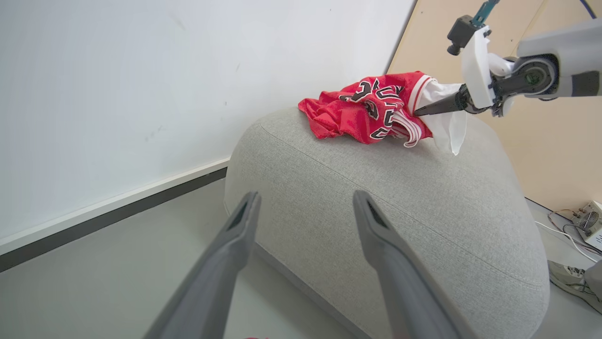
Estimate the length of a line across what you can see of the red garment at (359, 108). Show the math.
True size ≈ 20.9 cm
Opposite edges: (298, 107), (414, 109)
Apparent size = √((414 - 298)² + (109 - 107)²) = 116 px
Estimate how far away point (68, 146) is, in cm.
38.2
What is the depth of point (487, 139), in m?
0.561
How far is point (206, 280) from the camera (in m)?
0.064
